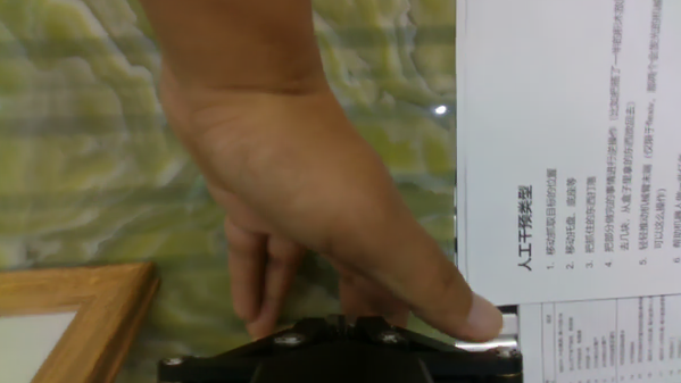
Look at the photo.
I'm trying to tell which is farther from the camera, the point at column 489, row 316 or the point at column 15, row 206.
the point at column 15, row 206
Work out how far the point at column 259, row 301 is from the camera's viewpoint.
26.8 cm.
The point at column 117, row 243 is how far from the camera?
28.5 cm from the camera.
Depth of the point at column 466, row 117 from the viewer?
Its depth is about 28.4 cm.
